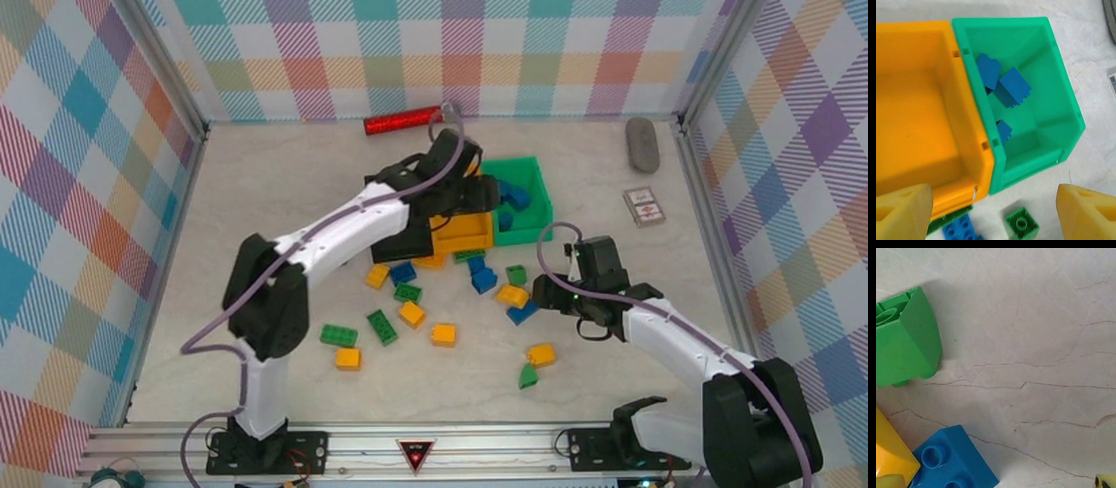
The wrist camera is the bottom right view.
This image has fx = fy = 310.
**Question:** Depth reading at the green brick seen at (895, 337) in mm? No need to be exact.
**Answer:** 127

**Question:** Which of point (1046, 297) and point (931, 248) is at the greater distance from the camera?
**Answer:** point (931, 248)

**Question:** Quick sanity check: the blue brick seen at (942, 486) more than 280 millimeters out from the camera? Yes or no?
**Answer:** no

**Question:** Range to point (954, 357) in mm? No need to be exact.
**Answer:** 149

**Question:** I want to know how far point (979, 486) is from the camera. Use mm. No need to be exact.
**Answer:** 122

